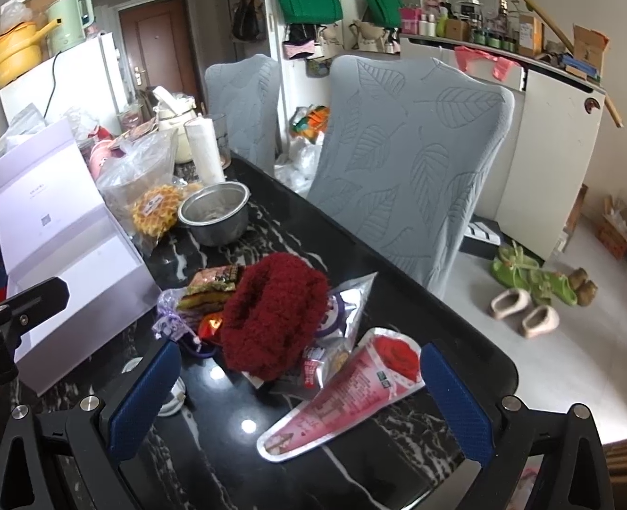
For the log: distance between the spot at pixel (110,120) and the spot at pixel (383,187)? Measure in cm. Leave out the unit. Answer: 103
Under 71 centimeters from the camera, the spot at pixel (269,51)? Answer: no
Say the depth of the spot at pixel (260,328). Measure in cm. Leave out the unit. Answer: 19
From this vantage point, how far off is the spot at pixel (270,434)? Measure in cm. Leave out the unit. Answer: 19
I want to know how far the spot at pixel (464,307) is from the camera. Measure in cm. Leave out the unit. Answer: 113
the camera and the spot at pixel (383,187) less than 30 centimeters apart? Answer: no
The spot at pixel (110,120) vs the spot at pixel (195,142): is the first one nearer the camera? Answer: no
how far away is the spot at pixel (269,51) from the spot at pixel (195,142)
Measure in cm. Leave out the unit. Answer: 174
